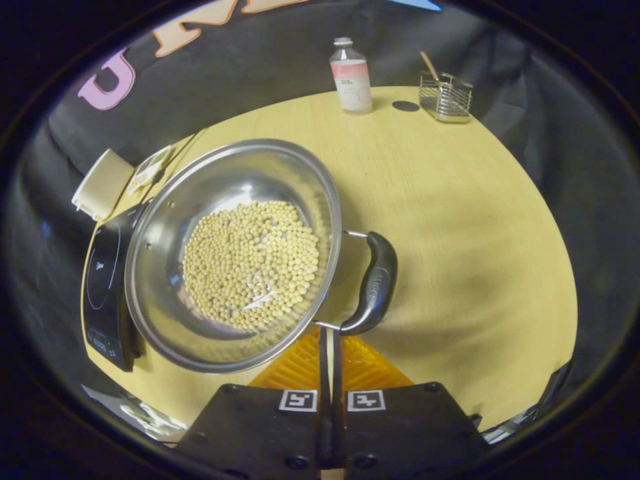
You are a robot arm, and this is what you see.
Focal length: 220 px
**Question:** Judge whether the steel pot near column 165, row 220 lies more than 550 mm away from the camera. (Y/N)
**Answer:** N

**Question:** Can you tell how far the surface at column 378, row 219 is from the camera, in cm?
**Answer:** About 23.6 cm

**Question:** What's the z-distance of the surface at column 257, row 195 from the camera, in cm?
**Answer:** About 26.8 cm

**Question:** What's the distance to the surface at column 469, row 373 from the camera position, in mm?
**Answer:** About 135 mm

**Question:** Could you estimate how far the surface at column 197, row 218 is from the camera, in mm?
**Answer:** About 270 mm

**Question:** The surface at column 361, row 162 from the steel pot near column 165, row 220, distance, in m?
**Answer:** About 0.294 m

